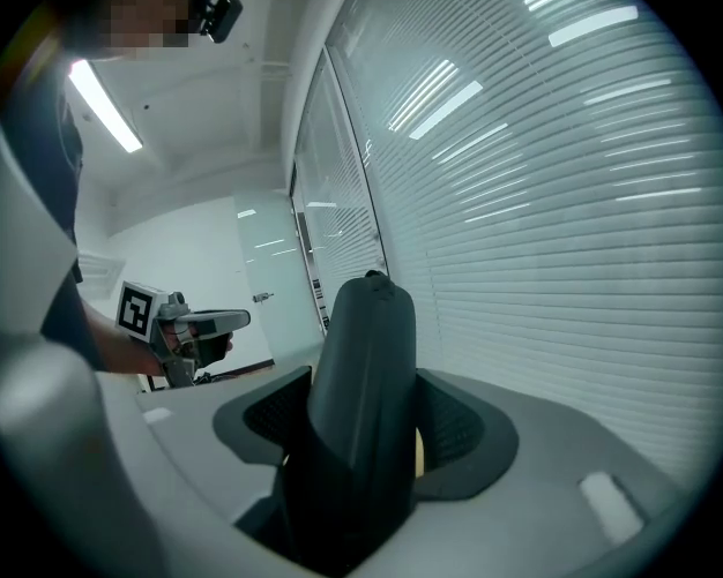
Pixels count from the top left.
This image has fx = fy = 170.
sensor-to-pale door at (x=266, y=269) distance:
1.8 meters
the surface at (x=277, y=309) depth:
1.9 meters
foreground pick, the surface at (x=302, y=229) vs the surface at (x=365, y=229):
the surface at (x=365, y=229)
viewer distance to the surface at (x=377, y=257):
0.6 meters
